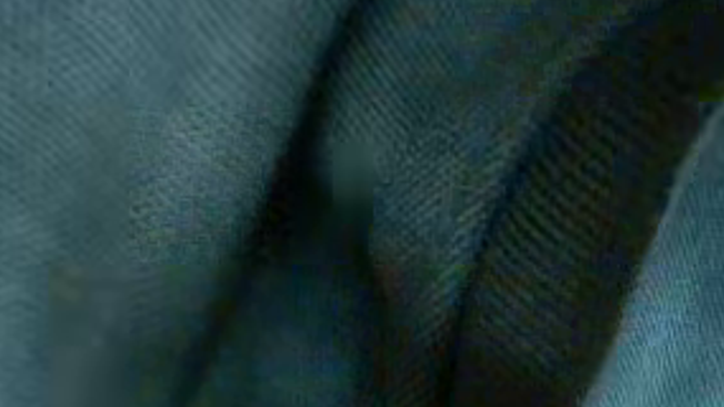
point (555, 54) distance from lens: 8.5 cm.
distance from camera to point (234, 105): 8.2 cm.
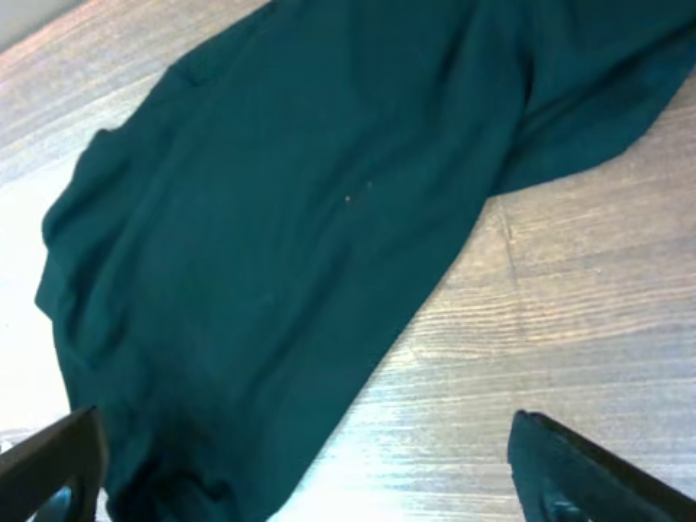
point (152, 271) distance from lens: 40.2 cm.
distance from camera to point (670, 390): 28.9 cm.
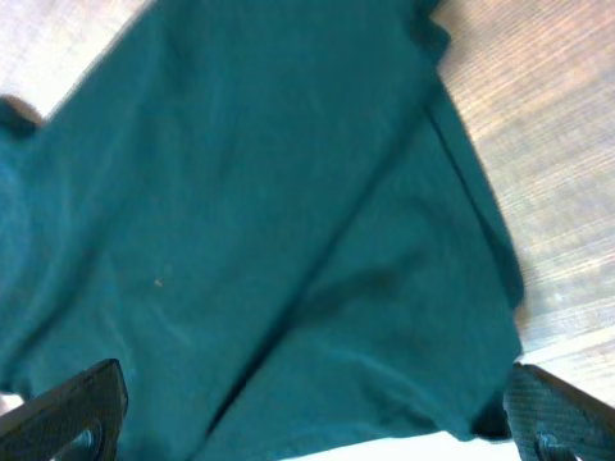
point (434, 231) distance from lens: 24.3 cm.
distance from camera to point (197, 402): 37.9 cm.
